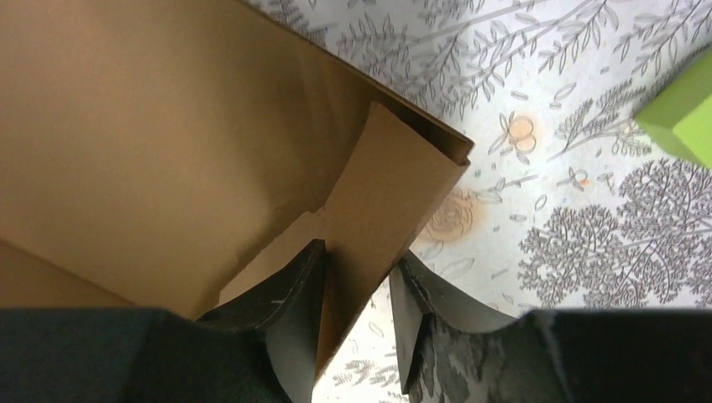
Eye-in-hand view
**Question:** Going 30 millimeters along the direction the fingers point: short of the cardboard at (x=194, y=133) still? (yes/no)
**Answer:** yes

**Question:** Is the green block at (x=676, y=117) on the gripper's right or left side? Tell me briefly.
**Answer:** Horizontally, the green block at (x=676, y=117) is offset from the gripper to the right.

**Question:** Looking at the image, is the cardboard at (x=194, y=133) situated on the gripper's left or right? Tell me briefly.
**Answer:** In the photo, the cardboard at (x=194, y=133) is found to the left of the gripper.

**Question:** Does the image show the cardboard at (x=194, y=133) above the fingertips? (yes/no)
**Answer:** Yes.

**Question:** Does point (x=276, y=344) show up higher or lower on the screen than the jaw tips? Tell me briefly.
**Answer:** In the image, point (x=276, y=344) appears lower than the jaw tips.

